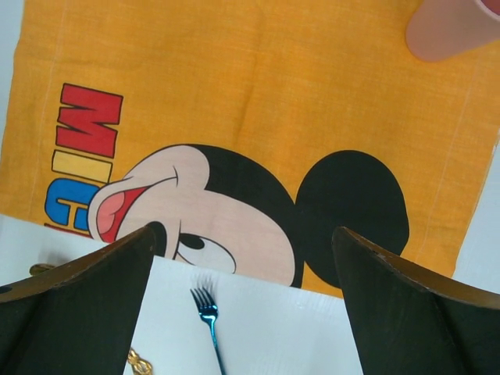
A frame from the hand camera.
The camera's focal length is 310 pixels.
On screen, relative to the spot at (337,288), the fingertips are higher.
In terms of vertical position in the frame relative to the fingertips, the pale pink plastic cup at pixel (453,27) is further up.
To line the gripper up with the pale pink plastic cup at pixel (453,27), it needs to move 18 cm to the right.
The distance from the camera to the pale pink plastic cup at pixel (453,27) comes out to 27 cm.
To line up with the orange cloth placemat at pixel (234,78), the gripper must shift left.
